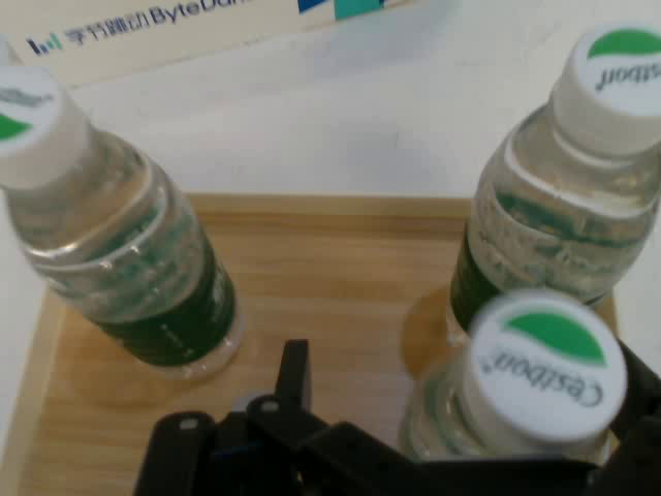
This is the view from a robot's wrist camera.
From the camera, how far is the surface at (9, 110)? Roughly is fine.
The camera is 17cm from the surface at (9, 110).
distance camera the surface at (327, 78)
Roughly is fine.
41cm, roughly.
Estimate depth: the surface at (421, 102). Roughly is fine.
Roughly 40cm.
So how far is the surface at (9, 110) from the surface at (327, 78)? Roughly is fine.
Just about 27cm.
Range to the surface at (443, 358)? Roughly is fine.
32cm.
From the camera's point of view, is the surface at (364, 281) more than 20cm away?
Yes
